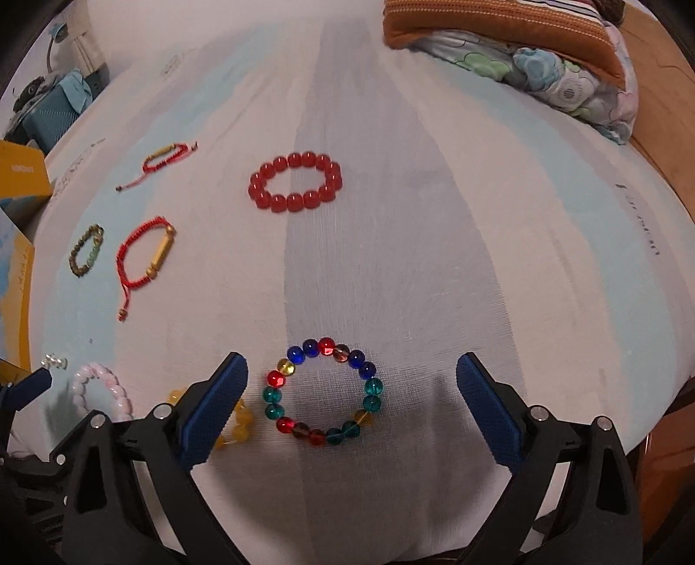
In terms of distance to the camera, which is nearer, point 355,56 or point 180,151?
point 180,151

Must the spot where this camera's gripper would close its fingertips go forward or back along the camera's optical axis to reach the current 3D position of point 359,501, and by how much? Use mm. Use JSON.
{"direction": "back", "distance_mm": 20}

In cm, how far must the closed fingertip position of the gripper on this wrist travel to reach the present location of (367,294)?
4.8

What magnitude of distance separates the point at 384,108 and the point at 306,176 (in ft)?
0.577

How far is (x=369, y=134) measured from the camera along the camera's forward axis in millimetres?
254

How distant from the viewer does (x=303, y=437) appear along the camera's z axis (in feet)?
0.410

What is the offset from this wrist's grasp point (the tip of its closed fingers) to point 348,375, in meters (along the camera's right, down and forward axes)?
(-0.005, 0.015, 0.014)

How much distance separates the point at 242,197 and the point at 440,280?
169 mm

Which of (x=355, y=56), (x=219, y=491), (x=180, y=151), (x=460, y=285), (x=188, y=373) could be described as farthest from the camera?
(x=355, y=56)

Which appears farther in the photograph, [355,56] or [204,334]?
[355,56]

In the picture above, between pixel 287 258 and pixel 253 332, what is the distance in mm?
55

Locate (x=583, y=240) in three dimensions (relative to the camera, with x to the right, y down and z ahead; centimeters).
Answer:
(23.4, -4.4, 19.8)

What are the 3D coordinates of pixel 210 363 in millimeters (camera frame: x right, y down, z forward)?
(-87, 48, 140)

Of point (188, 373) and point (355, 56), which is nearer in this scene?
point (188, 373)

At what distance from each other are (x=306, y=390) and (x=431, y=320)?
0.279ft

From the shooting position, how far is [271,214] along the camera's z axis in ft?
0.632

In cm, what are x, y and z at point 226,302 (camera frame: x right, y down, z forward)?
(-8.3, 1.2, 15.9)

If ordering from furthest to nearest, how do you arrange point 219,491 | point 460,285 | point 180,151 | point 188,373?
point 180,151 → point 460,285 → point 188,373 → point 219,491

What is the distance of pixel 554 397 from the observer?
0.133 m

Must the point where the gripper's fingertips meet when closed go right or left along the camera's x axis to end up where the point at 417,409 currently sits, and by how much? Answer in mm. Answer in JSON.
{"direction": "right", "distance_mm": 34}

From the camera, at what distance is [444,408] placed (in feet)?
0.442

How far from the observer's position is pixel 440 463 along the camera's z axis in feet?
0.392

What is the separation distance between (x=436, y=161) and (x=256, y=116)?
0.233 metres

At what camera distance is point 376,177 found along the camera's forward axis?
0.217 metres

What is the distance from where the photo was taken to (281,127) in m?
0.259

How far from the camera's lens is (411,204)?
203mm

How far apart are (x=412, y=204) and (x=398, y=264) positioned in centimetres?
5.8
